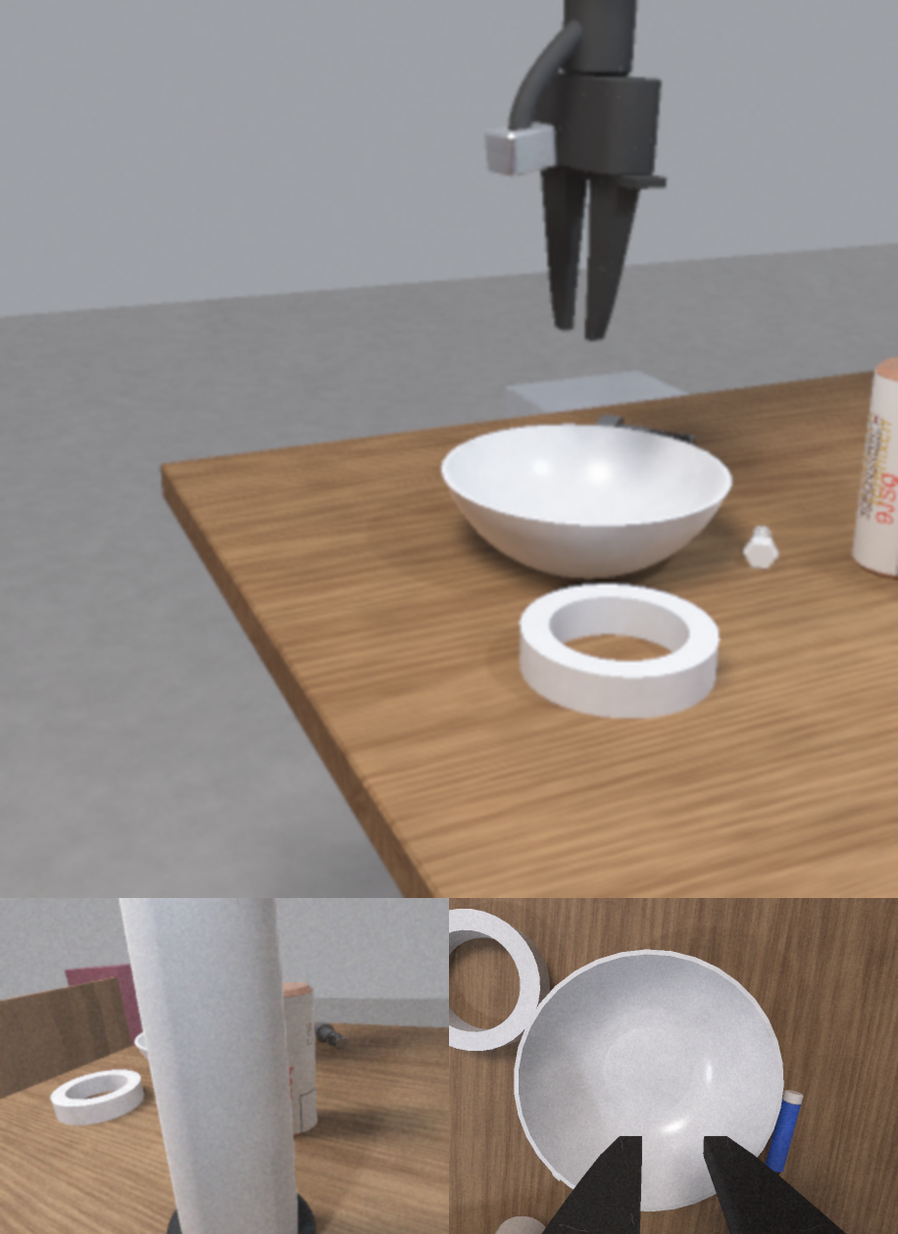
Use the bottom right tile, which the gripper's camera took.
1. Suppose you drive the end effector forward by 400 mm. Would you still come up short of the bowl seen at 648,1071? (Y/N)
N
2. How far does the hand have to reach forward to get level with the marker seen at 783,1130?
about 13.2 cm
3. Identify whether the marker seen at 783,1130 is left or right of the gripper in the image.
right
